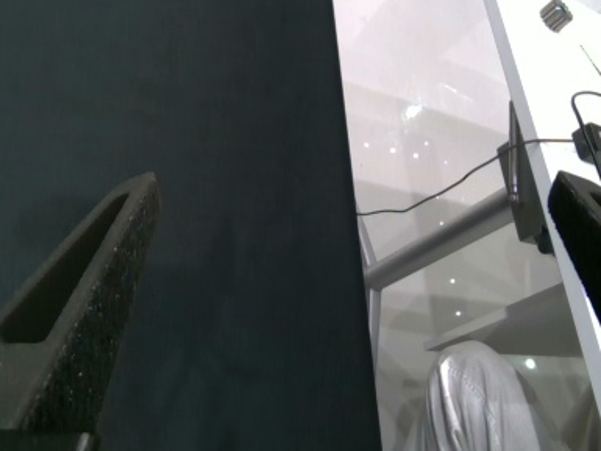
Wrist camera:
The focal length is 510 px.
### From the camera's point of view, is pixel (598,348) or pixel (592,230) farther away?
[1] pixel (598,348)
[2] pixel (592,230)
[1]

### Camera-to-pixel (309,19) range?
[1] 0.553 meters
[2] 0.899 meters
[1]

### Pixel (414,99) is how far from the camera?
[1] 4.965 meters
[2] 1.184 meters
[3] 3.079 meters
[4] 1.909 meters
[4]

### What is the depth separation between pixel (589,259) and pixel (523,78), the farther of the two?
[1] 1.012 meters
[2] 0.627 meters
[2]

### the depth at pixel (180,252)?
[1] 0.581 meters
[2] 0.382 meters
[2]

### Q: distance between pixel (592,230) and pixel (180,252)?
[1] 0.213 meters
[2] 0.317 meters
[2]

